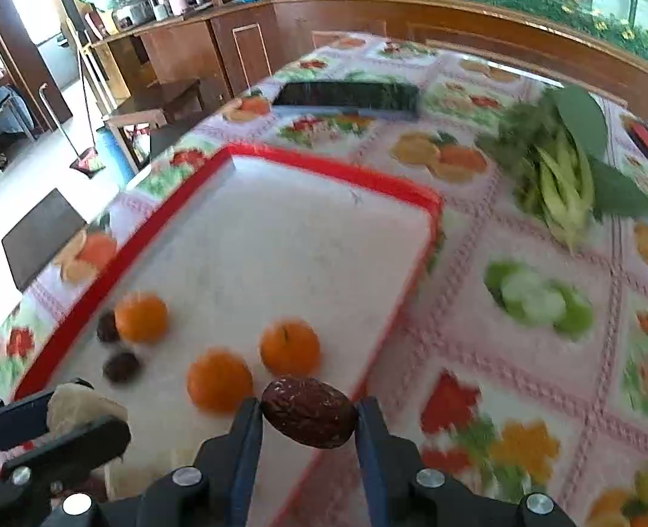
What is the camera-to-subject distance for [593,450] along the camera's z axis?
154mm

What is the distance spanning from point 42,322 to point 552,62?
128.6 cm

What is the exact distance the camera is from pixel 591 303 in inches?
8.35

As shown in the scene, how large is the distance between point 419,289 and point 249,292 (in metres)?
0.114

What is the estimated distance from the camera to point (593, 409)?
6.65 inches

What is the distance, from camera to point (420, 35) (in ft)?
3.293

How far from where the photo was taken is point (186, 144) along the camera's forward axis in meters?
0.374

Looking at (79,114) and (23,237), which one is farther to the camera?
(79,114)

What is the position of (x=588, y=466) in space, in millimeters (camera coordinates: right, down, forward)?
(157, 109, 149)

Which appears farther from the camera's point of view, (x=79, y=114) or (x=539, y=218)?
(x=79, y=114)

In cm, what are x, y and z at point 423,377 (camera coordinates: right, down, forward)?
(5.8, 6.4, 19.9)

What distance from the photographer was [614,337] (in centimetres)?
19.4

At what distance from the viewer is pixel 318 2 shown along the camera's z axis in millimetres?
1043

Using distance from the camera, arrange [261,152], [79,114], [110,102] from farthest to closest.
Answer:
[79,114], [110,102], [261,152]

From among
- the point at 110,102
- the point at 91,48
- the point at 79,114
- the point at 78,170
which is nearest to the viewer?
the point at 91,48

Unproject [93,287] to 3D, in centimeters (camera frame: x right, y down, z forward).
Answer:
(-17.2, 1.3, 23.9)

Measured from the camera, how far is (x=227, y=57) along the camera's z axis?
49.28 inches

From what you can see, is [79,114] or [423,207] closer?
[423,207]

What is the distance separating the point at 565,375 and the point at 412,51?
0.491m

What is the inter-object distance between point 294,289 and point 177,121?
41.34 inches

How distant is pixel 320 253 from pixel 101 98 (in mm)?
2144

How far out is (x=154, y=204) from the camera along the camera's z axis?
319 mm

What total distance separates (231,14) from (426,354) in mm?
1390
